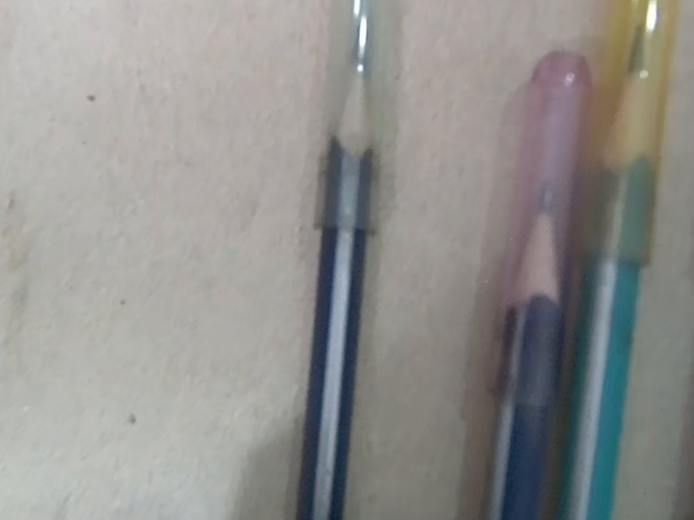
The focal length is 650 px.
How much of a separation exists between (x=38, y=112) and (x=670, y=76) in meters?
0.11

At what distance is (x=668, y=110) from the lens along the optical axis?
0.323 ft

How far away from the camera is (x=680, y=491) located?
96mm

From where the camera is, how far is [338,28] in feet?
0.36

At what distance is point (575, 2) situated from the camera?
10.3 centimetres

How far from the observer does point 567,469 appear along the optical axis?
0.10m

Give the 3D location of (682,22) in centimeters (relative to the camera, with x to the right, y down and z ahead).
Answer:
(5.0, -3.4, 10.0)

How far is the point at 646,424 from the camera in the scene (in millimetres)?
98

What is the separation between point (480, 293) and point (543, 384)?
1.6cm

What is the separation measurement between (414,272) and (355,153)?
20mm

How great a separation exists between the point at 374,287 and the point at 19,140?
72mm

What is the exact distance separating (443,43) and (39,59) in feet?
0.25

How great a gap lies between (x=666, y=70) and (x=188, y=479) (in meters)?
0.10

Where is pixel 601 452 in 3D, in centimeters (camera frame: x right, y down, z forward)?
(3.5, 2.5, 9.4)

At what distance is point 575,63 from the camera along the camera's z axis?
10.1 cm

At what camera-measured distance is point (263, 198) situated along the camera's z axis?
4.33 inches

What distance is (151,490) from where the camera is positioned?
0.11 meters

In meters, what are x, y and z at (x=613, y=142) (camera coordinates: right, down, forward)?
(0.039, -0.016, 0.098)
